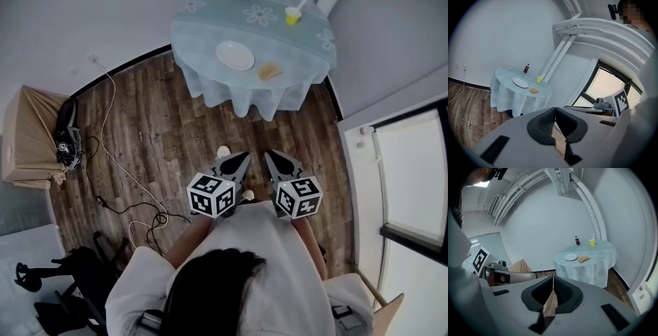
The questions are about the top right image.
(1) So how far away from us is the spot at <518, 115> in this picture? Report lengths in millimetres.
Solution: 346 mm
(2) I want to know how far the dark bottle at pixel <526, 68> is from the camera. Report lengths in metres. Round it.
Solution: 0.75 m
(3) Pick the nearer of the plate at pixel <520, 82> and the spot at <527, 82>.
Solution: the plate at pixel <520, 82>
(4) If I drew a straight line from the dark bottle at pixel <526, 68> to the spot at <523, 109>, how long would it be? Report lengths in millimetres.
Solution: 636 mm
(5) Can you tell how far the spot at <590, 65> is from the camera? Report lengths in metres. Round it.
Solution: 0.76 m
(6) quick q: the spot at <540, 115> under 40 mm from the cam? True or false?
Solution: false
